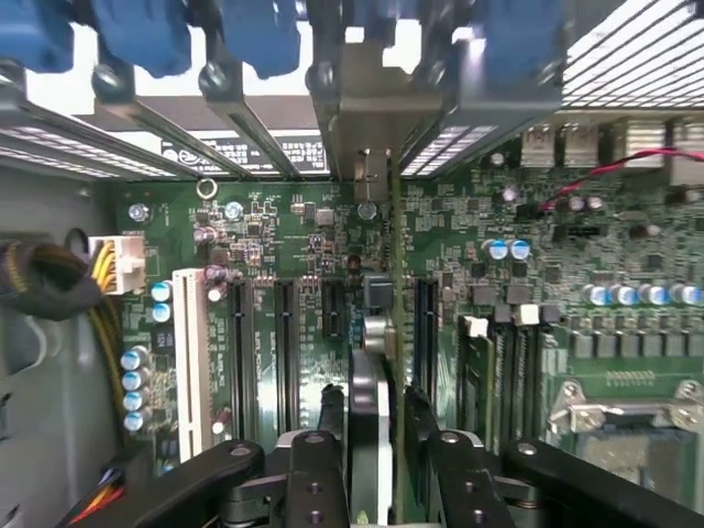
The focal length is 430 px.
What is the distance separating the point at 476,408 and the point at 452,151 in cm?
10.8

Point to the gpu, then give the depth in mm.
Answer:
[373, 430], 112 mm

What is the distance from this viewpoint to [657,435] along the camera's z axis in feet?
0.645

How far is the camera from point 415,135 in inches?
4.25

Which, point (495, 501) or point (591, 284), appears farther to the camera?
point (591, 284)

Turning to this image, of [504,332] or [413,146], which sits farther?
[504,332]

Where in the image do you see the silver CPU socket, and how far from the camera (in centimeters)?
[627, 430], 19.6 centimeters

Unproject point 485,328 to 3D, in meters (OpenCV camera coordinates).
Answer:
(0.054, 0.024, 0.175)

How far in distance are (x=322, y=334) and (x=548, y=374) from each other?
105mm

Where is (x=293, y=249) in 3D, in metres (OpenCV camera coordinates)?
(-0.025, -0.009, 0.191)

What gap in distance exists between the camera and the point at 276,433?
0.640 feet

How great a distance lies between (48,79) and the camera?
80 millimetres

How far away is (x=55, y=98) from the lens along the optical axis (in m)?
0.083

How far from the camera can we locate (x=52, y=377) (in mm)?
158

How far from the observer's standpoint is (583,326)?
0.195m

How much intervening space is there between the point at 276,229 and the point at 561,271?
12.8cm

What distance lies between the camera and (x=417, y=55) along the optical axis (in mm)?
81

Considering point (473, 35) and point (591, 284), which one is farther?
point (591, 284)

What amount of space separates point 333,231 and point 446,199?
0.051 m
